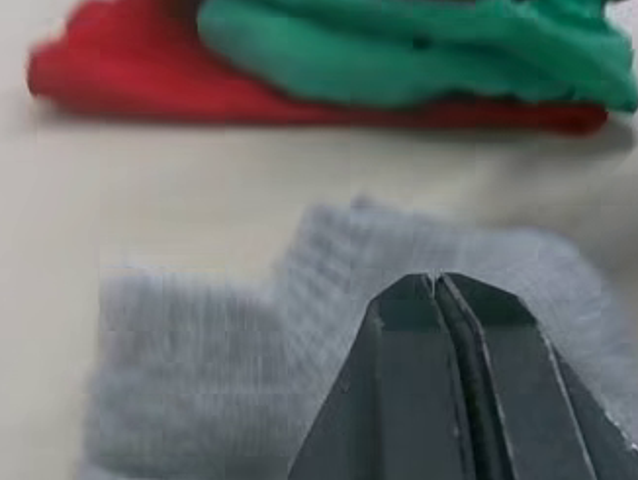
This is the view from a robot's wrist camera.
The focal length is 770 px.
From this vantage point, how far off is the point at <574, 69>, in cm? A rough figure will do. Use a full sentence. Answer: The point at <574, 69> is at a depth of 28cm.
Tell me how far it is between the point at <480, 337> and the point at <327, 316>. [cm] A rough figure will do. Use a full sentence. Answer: The distance of the point at <480, 337> from the point at <327, 316> is about 8cm.
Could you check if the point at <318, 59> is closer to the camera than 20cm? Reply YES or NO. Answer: NO
